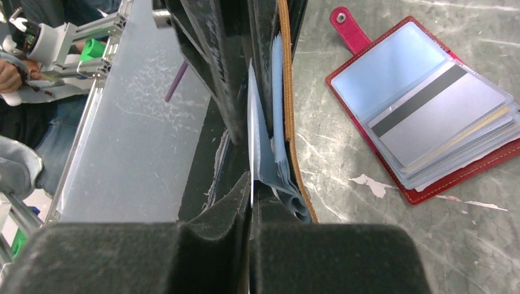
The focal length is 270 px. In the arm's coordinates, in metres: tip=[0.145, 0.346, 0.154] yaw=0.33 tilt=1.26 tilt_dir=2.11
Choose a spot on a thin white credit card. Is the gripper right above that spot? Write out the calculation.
Thin white credit card: at (250, 141)
Where the gripper would land: (338, 204)
Offset right in the image ≈ 0.016 m, after correcting for the viewing angle (in raw pixels, the point is left of the landing spot)
Offset up in the image ≈ 0.012 m
Image right, in the arm's axes = (cos(yaw), sin(yaw)) = (cos(0.33), sin(0.33)) = (0.946, 0.324)
Image up, in the arm's axes = (-sin(yaw), cos(yaw)) = (-0.324, 0.946)
Move = offset right · image right + offset up · image up = 0.016 · (0.946, 0.324) + 0.012 · (-0.324, 0.946) = (0.011, 0.017) m
Goal = tip + move = (0.145, 0.346) + (0.011, 0.017) = (0.156, 0.363) m
Length of the move = √(0.011² + 0.017²) = 0.02025 m
Lined up (within 0.02 m)? 0.02025 ≥ 0.02, so no
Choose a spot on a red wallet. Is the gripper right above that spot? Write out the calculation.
Red wallet: at (424, 110)
Where the gripper would land: (338, 204)
Offset right in the image ≈ 0.087 m
Offset up in the image ≈ 0.072 m
Image right, in the arm's axes = (cos(yaw), sin(yaw)) = (cos(0.33), sin(0.33)) = (0.946, 0.324)
Image up, in the arm's axes = (-sin(yaw), cos(yaw)) = (-0.324, 0.946)
Move = offset right · image right + offset up · image up = 0.087 · (0.946, 0.324) + 0.072 · (-0.324, 0.946) = (0.059, 0.096) m
Goal = tip + move = (0.145, 0.346) + (0.059, 0.096) = (0.204, 0.442) m
Length of the move = √(0.059² + 0.096²) = 0.113 m
Lined up (within 0.02 m)? 0.113 ≥ 0.02, so no
